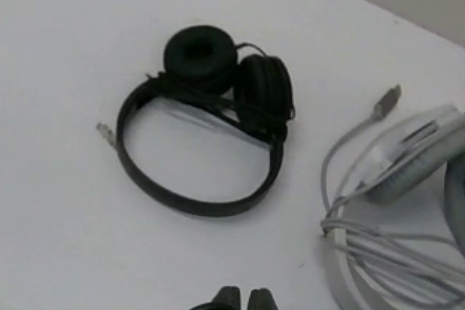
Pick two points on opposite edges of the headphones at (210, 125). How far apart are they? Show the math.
True size ≈ 14.5 cm
Endpoints: (136, 88), (282, 161)
Size in pixels = √((282 − 136)² + (161 − 88)²) = 163 px
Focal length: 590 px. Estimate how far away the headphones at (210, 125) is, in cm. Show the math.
Distance from the camera = focal length × true size / size in pixels = 590 × 14.5 / 163 = 52.5 cm
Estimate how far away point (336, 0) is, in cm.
66.7
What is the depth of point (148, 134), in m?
0.527
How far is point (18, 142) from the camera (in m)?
0.491
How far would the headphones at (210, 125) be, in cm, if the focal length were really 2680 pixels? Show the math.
Distance from the camera = focal length × true size / size in pixels = 2680 × 14.5 / 163 = 238.4 cm
